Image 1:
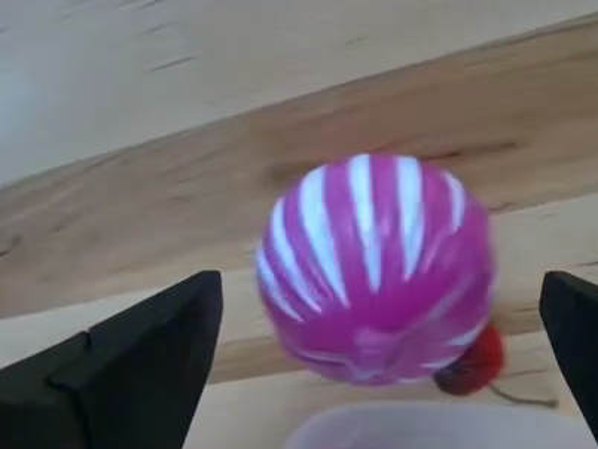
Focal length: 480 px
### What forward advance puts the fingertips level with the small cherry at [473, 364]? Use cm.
1.2

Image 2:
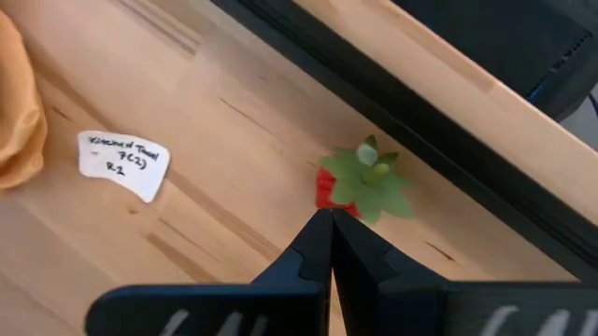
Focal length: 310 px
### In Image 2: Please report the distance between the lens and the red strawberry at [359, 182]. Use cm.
14.8

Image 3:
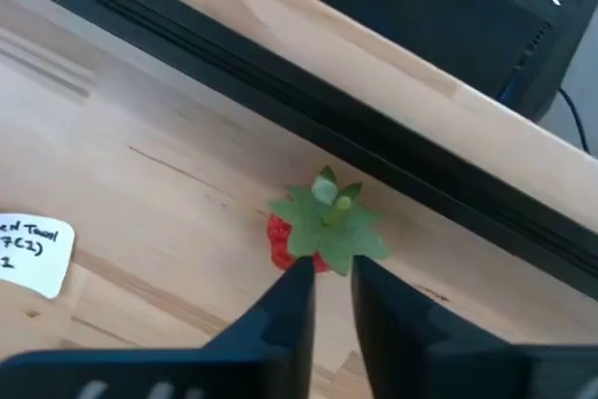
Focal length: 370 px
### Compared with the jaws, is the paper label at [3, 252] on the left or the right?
left

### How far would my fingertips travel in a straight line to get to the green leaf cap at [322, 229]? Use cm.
2.0

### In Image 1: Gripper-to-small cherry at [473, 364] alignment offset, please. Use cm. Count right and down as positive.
[2.4, 2.8]

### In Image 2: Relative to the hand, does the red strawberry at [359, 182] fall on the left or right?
right

